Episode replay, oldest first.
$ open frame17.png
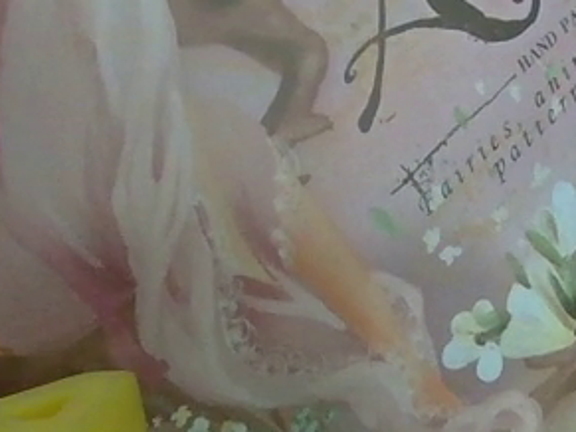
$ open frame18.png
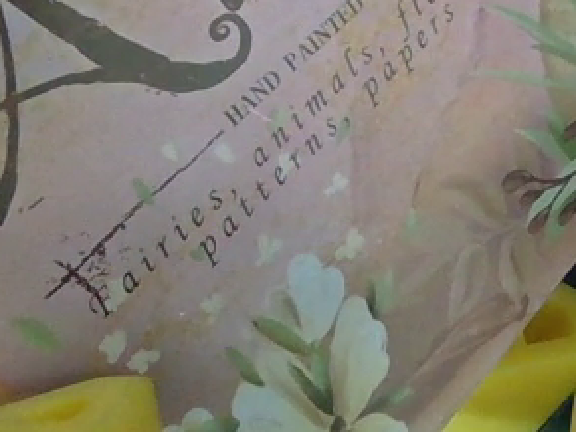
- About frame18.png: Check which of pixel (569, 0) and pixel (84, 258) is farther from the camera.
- pixel (569, 0)
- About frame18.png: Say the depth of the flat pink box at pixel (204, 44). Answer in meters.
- 0.09 m
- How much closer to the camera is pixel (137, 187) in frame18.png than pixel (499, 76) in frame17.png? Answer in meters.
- 0.02 m
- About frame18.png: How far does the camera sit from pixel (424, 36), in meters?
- 0.10 m
